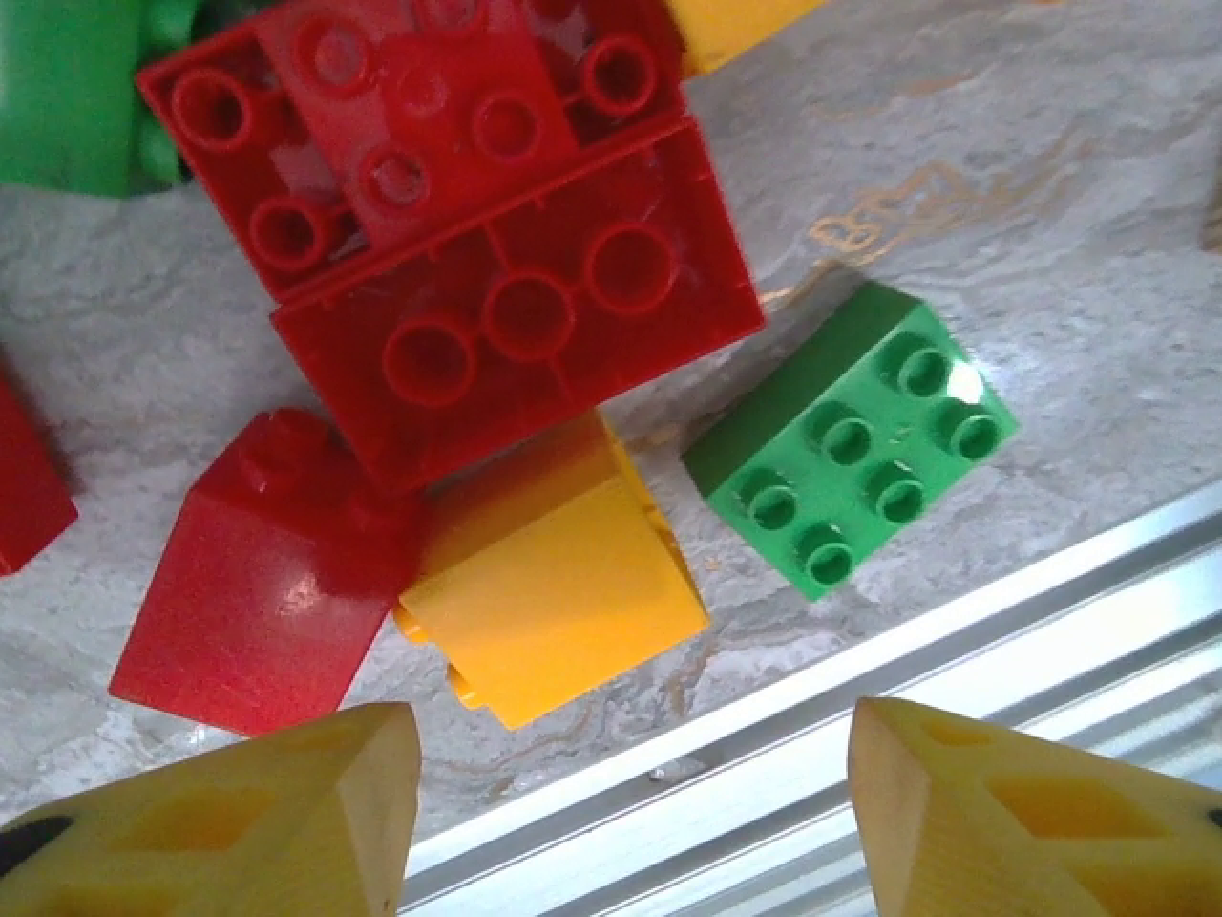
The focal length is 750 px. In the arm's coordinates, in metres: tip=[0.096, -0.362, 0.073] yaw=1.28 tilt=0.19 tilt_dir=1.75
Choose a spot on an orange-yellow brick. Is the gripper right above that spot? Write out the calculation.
Orange-yellow brick: pixel (556, 583)
Where the gripper would land: (600, 614)
Error right in the image: about -0.007 m
Error up in the image: about 0.006 m
Image right, in the arm's axes = (cos(yaw), sin(yaw)) = (cos(1.28), sin(1.28)) = (0.287, 0.958)
Image up, in the arm's axes = (-sin(yaw), cos(yaw)) = (-0.958, 0.287)
Move = error right * image right + error up * image up = -0.007 * (0.287, 0.958) + 0.006 * (-0.958, 0.287) = (-0.008, -0.005) m
Goal = tip + move = (0.096, -0.362) + (-0.008, -0.005) = (0.088, -0.367) m
Length of the move = sqrt((-0.008)^2 + (-0.005)^2) = 0.009 m
Lined up (within 0.02 m)? 0.009 < 0.02, so yes
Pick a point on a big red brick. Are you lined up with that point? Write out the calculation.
Big red brick: pixel (518, 335)
Where the gripper would land: (600, 614)
Error right in the image: about -0.010 m
Error up in the image: about 0.044 m
Image right, in the arm's axes = (cos(yaw), sin(yaw)) = (cos(1.28), sin(1.28)) = (0.287, 0.958)
Image up, in the arm's axes = (-sin(yaw), cos(yaw)) = (-0.958, 0.287)
Move = error right * image right + error up * image up = -0.010 * (0.287, 0.958) + 0.044 * (-0.958, 0.287) = (-0.045, 0.003) m
Goal = tip + move = (0.096, -0.362) + (-0.045, 0.003) = (0.051, -0.359) m
Length of the move = sqrt((-0.045)^2 + 0.003^2) = 0.045 m
Lined up (within 0.02 m)? 0.045 >= 0.02, so no
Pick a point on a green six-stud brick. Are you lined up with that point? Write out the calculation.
Green six-stud brick: pixel (850, 461)
Where the gripper would land: (600, 614)
Error right in the image: about 0.044 m
Error up in the image: about 0.020 m
Image right, in the arm's axes = (cos(yaw), sin(yaw)) = (cos(1.28), sin(1.28)) = (0.287, 0.958)
Image up, in the arm's axes = (-sin(yaw), cos(yaw)) = (-0.958, 0.287)
Move = error right * image right + error up * image up = 0.044 * (0.287, 0.958) + 0.020 * (-0.958, 0.287) = (-0.007, 0.048) m
Goal = tip + move = (0.096, -0.362) + (-0.007, 0.048) = (0.089, -0.314) m
Length of the move = sqrt((-0.007)^2 + 0.048^2) = 0.049 m
Lined up (within 0.02 m)? 0.049 >= 0.02, so no
